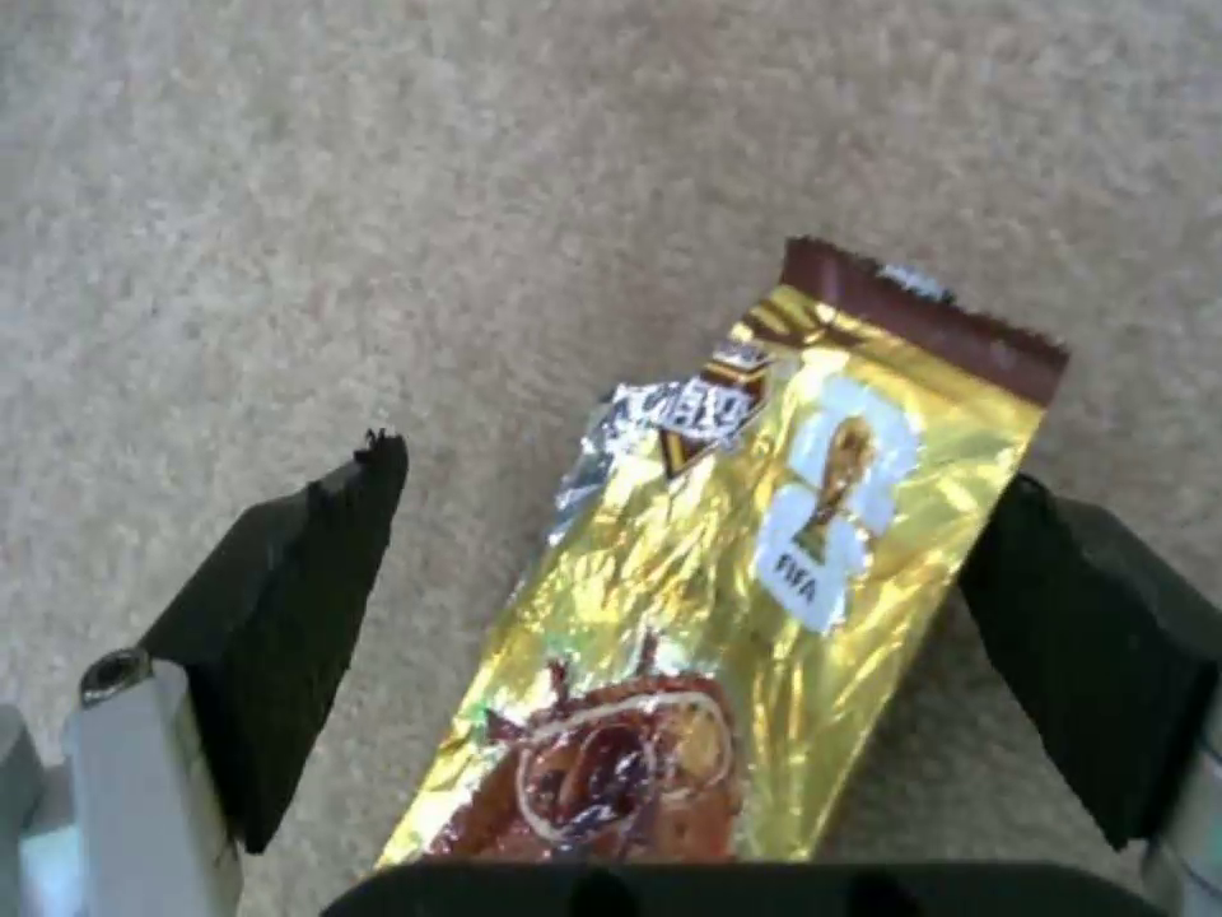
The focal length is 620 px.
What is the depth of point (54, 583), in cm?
18.9
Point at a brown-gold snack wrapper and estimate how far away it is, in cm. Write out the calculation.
Pixel: (698, 657)
Edges: (562, 521), (890, 695)
Size in the image = √((890 - 562)² + (695 - 521)²) = 371 px
Real size ≈ 6.9 cm
Depth = focal length × real size / size in the image = 620 × 6.9 / 371 = 11.5 cm
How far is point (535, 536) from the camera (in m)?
0.15
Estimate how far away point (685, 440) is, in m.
0.13
